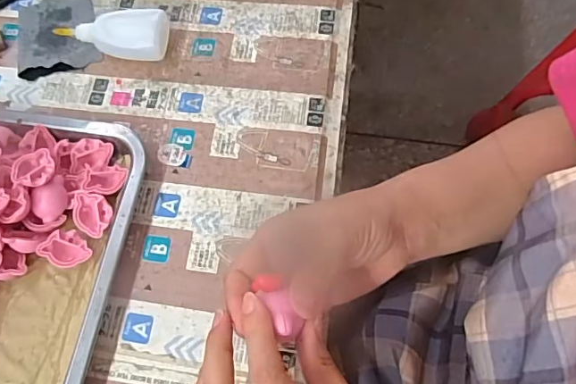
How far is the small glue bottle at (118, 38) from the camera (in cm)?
45.6
